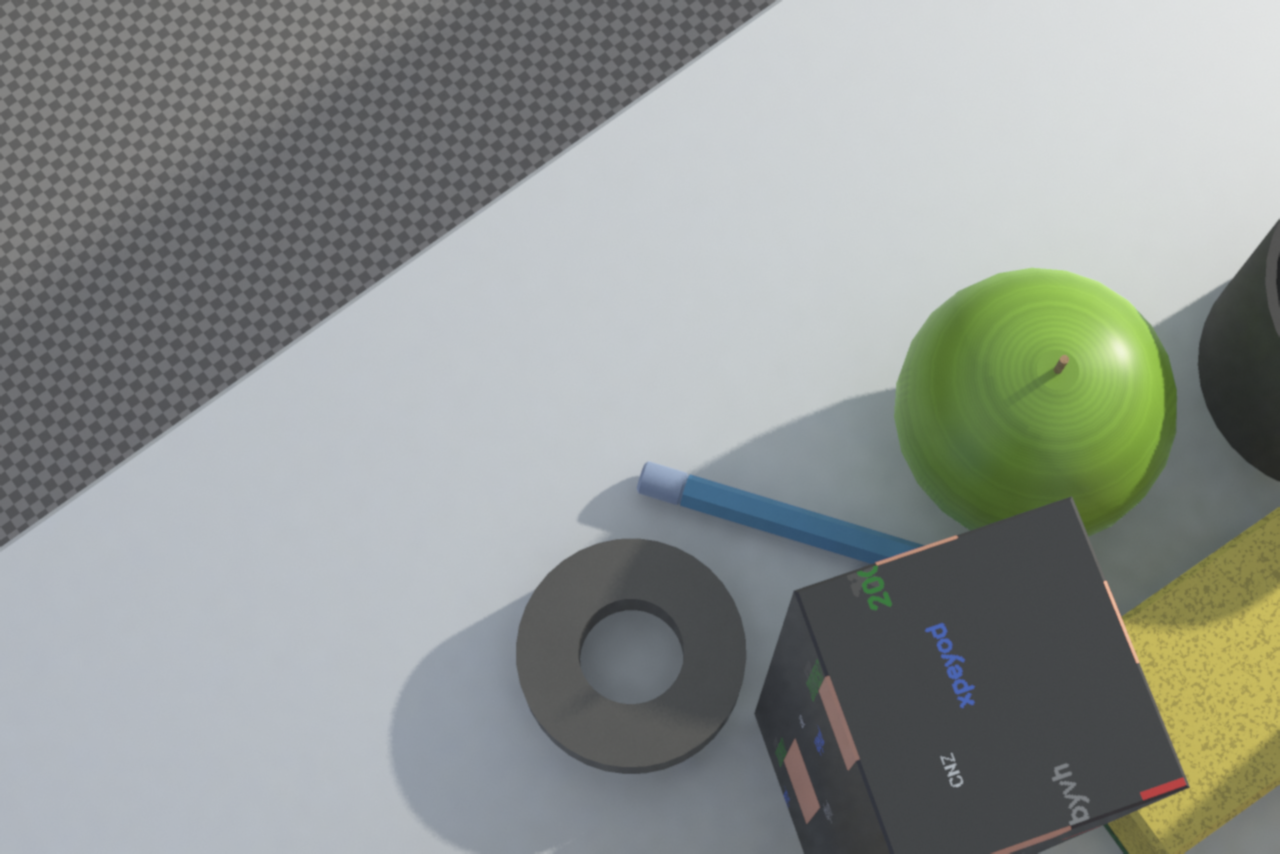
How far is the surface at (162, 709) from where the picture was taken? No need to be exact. 66 cm from the camera.
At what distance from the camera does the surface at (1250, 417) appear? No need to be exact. It's about 65 cm away.
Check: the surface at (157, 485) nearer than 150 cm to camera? yes
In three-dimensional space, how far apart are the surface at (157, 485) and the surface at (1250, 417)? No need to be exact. My estimate is 34 cm.
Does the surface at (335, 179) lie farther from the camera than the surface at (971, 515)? yes
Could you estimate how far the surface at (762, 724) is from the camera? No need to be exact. 64 cm.
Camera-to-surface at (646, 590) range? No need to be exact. Close to 65 cm.
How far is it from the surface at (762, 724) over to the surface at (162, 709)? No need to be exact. My estimate is 18 cm.
